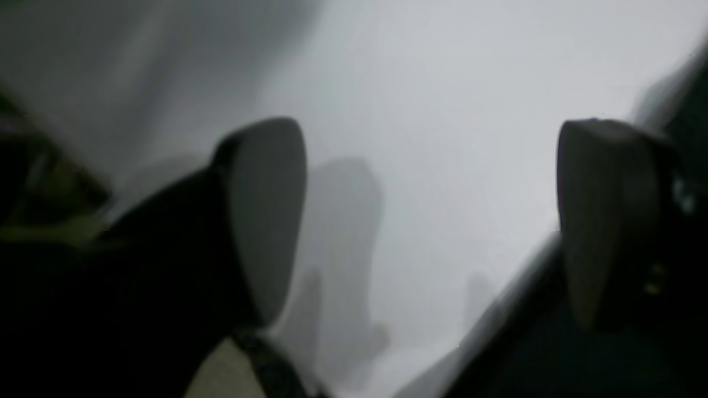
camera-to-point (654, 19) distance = 20.6 centimeters
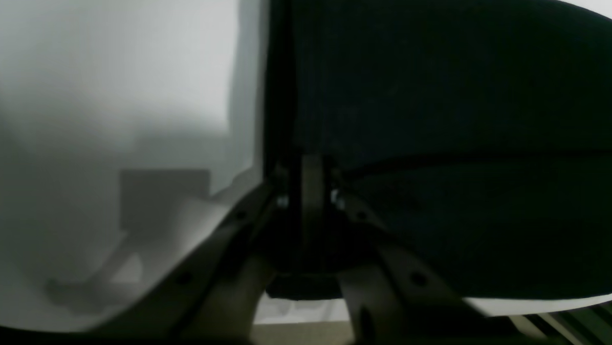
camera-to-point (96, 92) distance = 13.9 centimeters
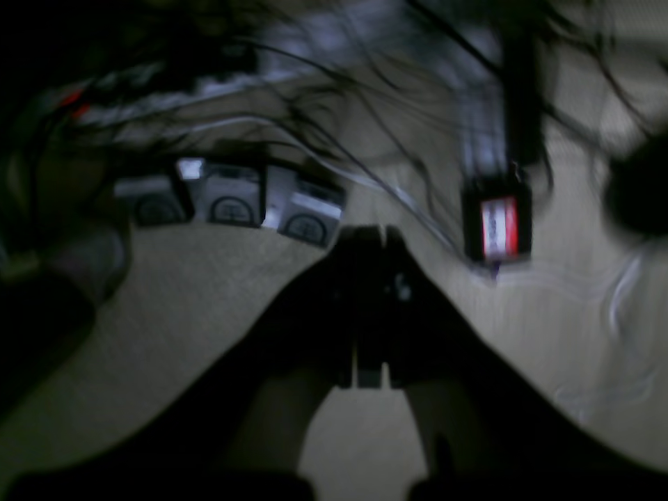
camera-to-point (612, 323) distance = 32.8 centimeters
